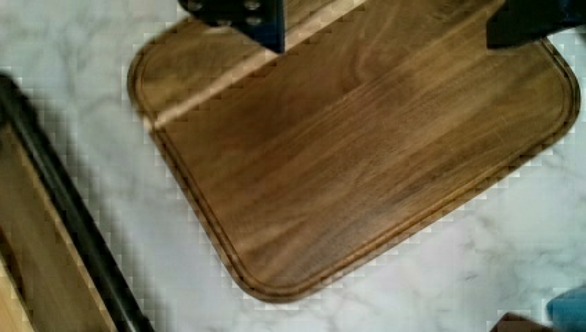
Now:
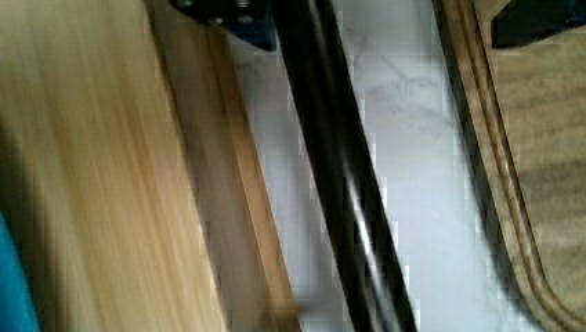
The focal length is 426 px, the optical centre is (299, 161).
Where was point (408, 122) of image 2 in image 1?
[167, 213]
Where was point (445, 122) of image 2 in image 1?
[185, 207]
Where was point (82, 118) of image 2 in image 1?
out of view
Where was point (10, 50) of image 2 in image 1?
out of view
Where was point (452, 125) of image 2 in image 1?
[189, 207]
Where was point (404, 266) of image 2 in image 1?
[186, 290]
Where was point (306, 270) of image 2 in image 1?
hidden
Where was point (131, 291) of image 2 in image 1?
out of view
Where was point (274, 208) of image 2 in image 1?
hidden
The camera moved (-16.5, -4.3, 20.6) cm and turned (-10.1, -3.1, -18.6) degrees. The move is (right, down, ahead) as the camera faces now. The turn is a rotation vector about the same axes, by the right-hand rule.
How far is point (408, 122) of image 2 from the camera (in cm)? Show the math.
Match in image 1: (167, 213)
Lens distortion: small
With the camera's turn undone = (167, 213) rotated by (10.1, 3.1, 18.6) degrees = (194, 98)
Disparity in x = 194 − 408 = -214 px
Pixels from centre = 194 − 299 = -105 px
Depth = (focal length × move right − pixels from centre × move ahead) ÷ disparity = (426 × (-16.5) − (-105) × 20.6) ÷ (-214) = (-7029 − (-2163)) ÷ (-214) = -4866 ÷ (-214) = 22.7 cm
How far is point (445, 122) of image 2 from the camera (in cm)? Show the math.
Match in image 1: (185, 207)
Lens distortion: small
With the camera's turn undone = (185, 207) rotated by (10.1, 3.1, 18.6) degrees = (212, 98)
Disparity in x = 212 − 445 = -233 px
Pixels from centre = 212 − 299 = -87 px
Depth = (focal length × move right − pixels from centre × move ahead) ÷ disparity = (426 × (-16.5) − (-87) × 20.6) ÷ (-233) = (-7029 − (-1792.2)) ÷ (-233) = -5236.8 ÷ (-233) = 22.5 cm
